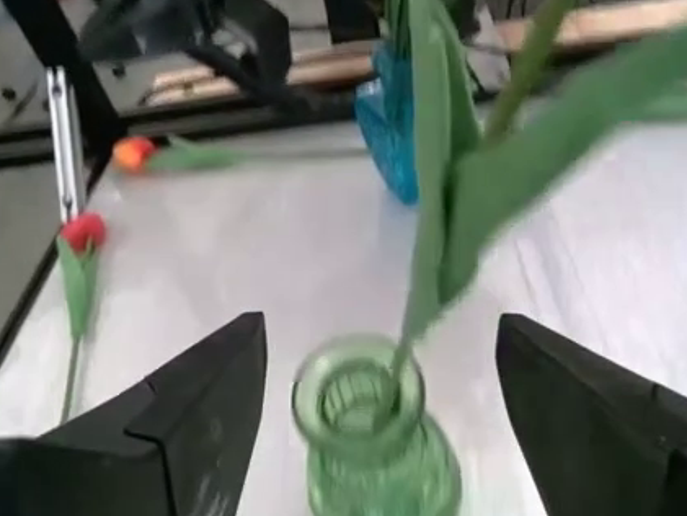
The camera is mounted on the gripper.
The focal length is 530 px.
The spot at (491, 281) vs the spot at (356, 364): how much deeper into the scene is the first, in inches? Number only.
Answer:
7.2
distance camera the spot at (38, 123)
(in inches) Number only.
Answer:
25.9
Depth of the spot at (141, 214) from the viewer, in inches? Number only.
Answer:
20.2
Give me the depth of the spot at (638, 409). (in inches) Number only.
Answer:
2.7
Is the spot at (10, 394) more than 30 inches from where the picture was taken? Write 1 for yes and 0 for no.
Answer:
0
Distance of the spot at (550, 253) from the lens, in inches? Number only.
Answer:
15.6
